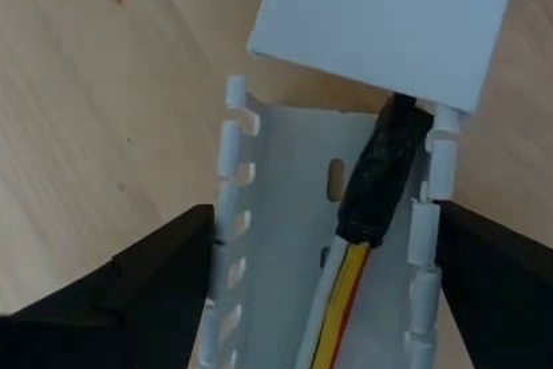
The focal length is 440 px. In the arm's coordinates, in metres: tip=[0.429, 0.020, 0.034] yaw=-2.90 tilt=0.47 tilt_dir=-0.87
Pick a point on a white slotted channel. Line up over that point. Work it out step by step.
White slotted channel: at (291, 211)
Where the gripper would land: (329, 216)
Error right in the picture ~ -0.012 m
Error up in the picture ~ 0.002 m
Picture right, in the arm's axes = (cos(yaw), sin(yaw)) = (cos(-2.90), sin(-2.90)) = (-0.971, -0.239)
Picture up, in the arm's axes = (-sin(yaw), cos(yaw)) = (0.239, -0.971)
Move = error right * picture right + error up * picture up = -0.012 * (-0.971, -0.239) + 0.002 * (0.239, -0.971) = (0.012, 0.001) m
Target = tip + move = (0.429, 0.020) + (0.012, 0.001) = (0.441, 0.021) m
Length of the move = sqrt(0.012**2 + 0.001**2) = 0.012 m
Lined up already (within 0.02 m)? 0.012 < 0.02, so yes
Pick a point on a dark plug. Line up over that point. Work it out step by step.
Dark plug: at (376, 171)
Where the gripper would land: (329, 216)
Error right in the picture ~ 0.014 m
Error up in the picture ~ 0.014 m
Picture right, in the arm's axes = (cos(yaw), sin(yaw)) = (cos(-2.90), sin(-2.90)) = (-0.971, -0.239)
Picture up, in the arm's axes = (-sin(yaw), cos(yaw)) = (0.239, -0.971)
Move = error right * picture right + error up * picture up = 0.014 * (-0.971, -0.239) + 0.014 * (0.239, -0.971) = (-0.010, -0.017) m
Target = tip + move = (0.429, 0.020) + (-0.010, -0.017) = (0.419, 0.003) m
Length of the move = sqrt((-0.010)**2 + (-0.017)**2) = 0.01972 m
Lined up already (within 0.02 m)? 0.01972 < 0.02, so yes
